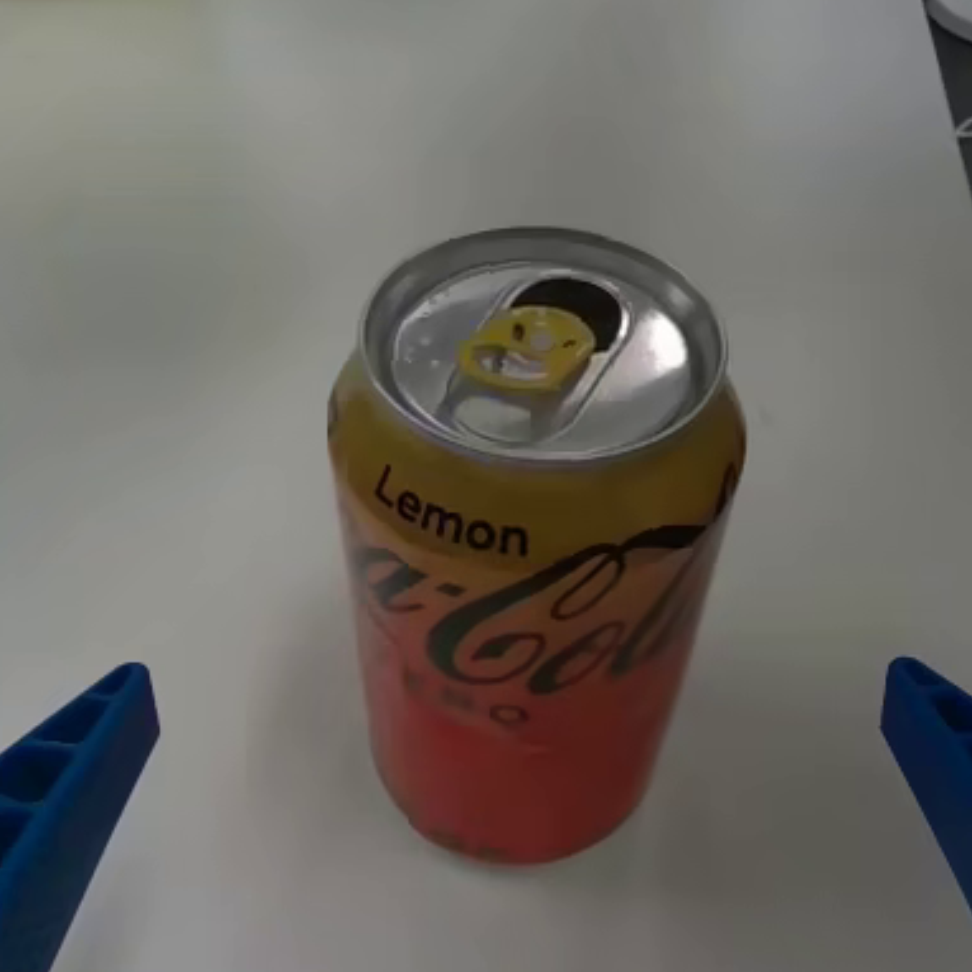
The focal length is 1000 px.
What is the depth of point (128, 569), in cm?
26.7
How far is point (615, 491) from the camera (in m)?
0.14
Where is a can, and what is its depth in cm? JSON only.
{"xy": [536, 488], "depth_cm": 13.4}
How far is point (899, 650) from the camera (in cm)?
26.0
